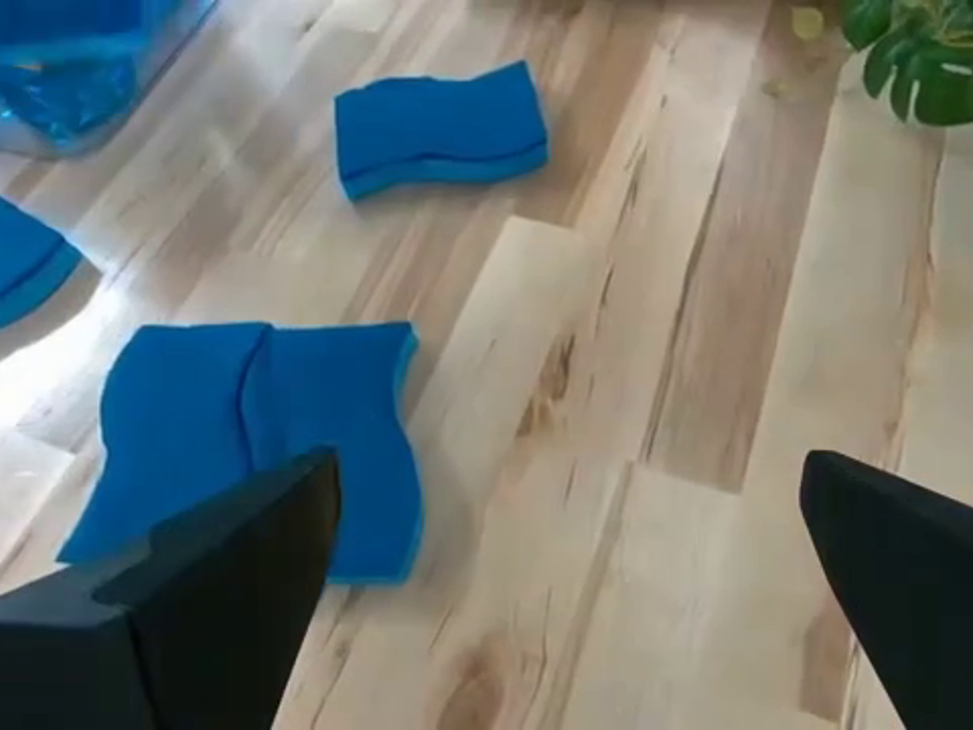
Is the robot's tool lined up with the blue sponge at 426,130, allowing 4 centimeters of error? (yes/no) No.
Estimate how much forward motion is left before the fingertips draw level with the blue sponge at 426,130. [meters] Something like 0.256 meters.
